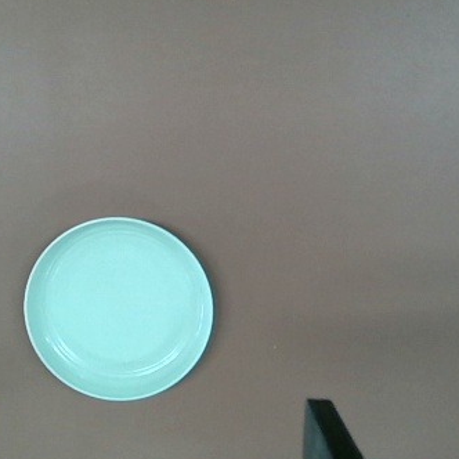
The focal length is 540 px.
**Would the blue plate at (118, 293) remain out ahead of the end effector after it moves 20 cm forward? True or false?**
True.

**State the lateral offset of the blue plate with respect to the gripper tips.**
Left: 6.0 cm.

